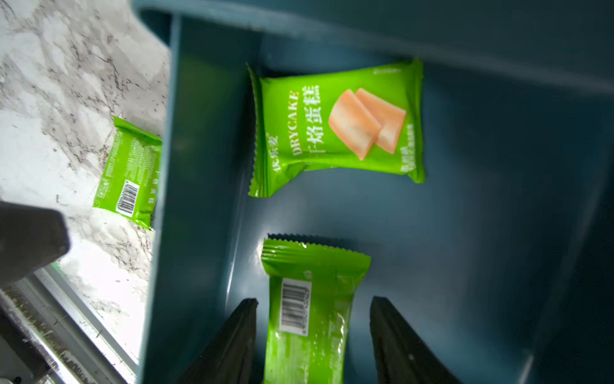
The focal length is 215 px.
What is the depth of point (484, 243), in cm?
10.8
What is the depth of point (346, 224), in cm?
11.1
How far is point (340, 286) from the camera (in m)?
0.104
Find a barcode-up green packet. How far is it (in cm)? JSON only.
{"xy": [309, 309], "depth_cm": 10.5}
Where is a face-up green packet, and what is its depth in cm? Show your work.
Pixel: (339, 122)
Edge pixels: (256, 132), (420, 124)
Apparent size = √((420 − 256)² + (132 − 124)²) = 164 px
Actual size ≈ 7.2 cm
Distance from the camera = focal length × actual size ÷ apparent size = 215 × 7.2 ÷ 164 = 9.4 cm
